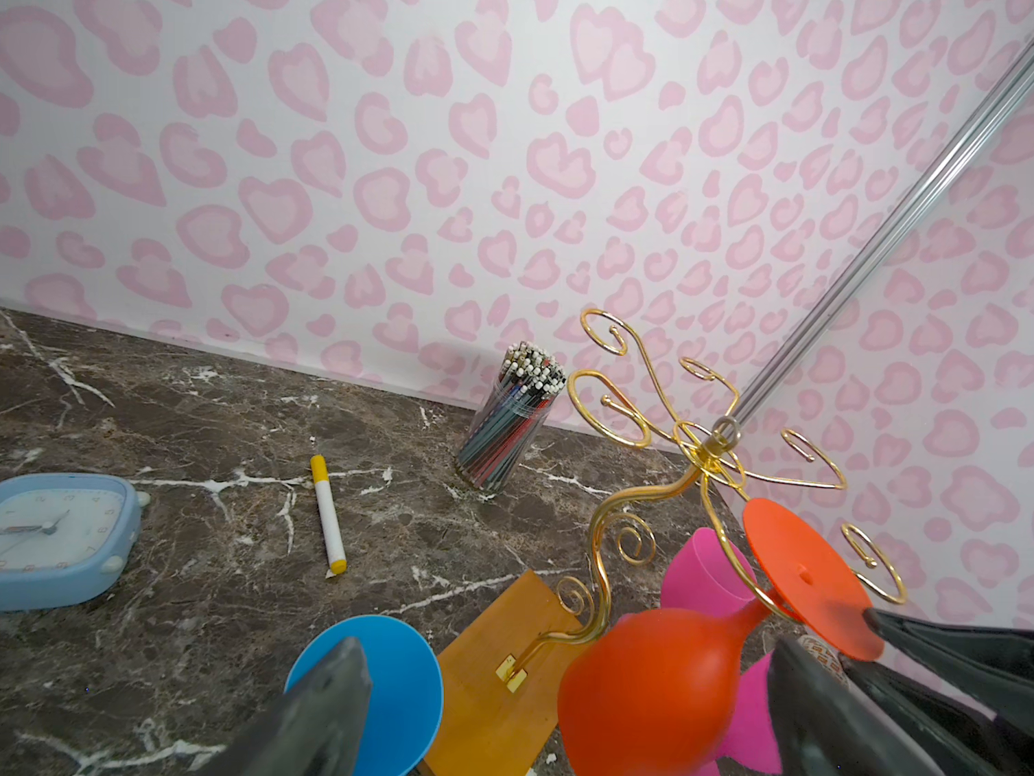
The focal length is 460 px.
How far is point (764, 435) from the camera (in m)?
0.986
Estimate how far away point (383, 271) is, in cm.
62.3
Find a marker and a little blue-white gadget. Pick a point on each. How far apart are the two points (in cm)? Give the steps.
Marker: at (316, 462), depth ≈ 52.3 cm
Little blue-white gadget: at (38, 545), depth ≈ 33.0 cm
Difference across the image ≈ 10.3 cm
Depth difference = 52.3 - 33.0 = 19.3 cm
Straight-line distance = sqrt(difference across the image^2 + depth difference^2) = sqrt(10.3^2 + 19.3^2) = 21.9 cm
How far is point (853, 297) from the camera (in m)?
0.879
